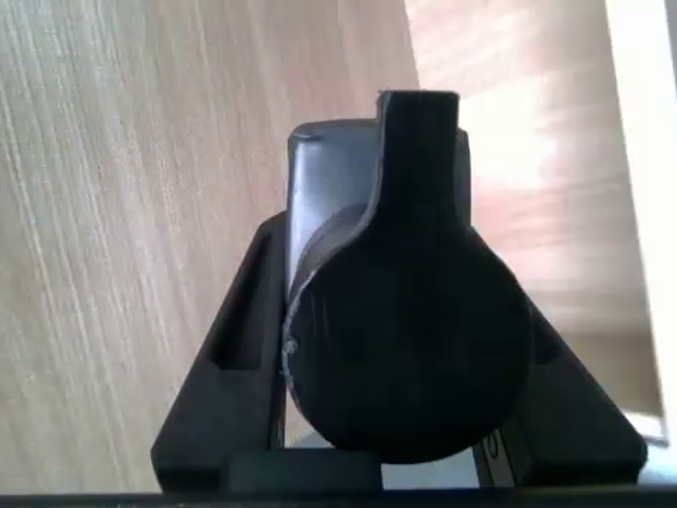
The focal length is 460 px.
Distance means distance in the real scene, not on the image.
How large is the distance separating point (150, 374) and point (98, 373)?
0.106 feet

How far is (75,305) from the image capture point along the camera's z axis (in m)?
0.270

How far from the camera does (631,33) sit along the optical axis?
24.3cm

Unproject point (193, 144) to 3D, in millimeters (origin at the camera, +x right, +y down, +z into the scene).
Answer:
(-104, -79, 327)

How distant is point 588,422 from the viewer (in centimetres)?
7.2

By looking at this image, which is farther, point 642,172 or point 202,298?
point 202,298

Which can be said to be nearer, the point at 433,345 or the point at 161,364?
the point at 433,345

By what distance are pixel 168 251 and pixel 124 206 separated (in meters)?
0.041

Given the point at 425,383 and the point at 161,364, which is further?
the point at 161,364

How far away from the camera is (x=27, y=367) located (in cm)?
25.2

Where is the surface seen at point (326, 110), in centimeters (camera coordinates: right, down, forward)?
(-1.1, -13.0, 41.7)

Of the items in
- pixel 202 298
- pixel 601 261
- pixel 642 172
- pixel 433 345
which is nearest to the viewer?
pixel 433 345

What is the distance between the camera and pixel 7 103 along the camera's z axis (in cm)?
25.1

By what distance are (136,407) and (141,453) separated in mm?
31

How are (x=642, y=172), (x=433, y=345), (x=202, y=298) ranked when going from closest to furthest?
1. (x=433, y=345)
2. (x=642, y=172)
3. (x=202, y=298)

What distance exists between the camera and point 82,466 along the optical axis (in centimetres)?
26.9

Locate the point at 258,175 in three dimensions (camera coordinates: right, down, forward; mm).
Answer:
(-63, -62, 363)

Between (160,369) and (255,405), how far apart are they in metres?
0.256

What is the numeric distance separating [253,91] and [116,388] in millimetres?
242

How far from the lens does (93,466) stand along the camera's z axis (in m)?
0.273

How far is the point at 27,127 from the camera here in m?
0.258

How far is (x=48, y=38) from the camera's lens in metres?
0.268

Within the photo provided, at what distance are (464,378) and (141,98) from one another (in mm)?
308
